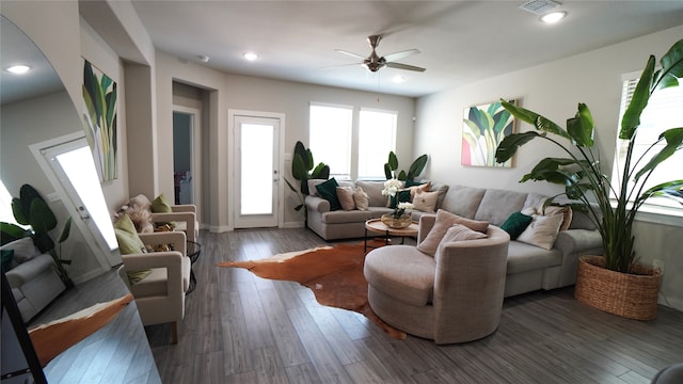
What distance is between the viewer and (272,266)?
3.68 metres

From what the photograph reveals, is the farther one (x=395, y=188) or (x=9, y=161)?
(x=395, y=188)

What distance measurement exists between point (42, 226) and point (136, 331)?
0.69 m

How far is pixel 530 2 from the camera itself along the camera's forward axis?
244 centimetres

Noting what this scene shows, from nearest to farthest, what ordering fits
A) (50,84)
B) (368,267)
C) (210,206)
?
(50,84), (368,267), (210,206)

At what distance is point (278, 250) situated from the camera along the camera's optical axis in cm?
433

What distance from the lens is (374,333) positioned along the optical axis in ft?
7.68

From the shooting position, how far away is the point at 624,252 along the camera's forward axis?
2.87 metres

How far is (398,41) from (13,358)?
3.63m

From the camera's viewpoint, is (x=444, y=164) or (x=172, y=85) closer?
(x=172, y=85)

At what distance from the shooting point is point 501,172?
461 cm

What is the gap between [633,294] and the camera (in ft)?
8.79

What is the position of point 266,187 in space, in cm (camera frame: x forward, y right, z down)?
(550, -132, -8)

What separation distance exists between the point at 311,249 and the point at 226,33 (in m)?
2.82

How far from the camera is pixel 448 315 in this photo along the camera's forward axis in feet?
7.10

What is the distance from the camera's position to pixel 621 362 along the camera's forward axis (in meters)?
2.09

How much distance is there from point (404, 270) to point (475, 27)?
237cm

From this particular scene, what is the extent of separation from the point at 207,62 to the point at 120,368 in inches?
165

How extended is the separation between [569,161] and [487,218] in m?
1.44

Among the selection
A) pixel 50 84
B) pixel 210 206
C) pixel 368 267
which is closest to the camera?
pixel 50 84

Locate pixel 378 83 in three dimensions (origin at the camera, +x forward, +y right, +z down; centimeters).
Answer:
(541, 64, -187)

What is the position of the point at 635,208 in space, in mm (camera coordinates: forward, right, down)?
(2756, 2585, 145)

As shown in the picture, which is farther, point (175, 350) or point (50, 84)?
point (175, 350)
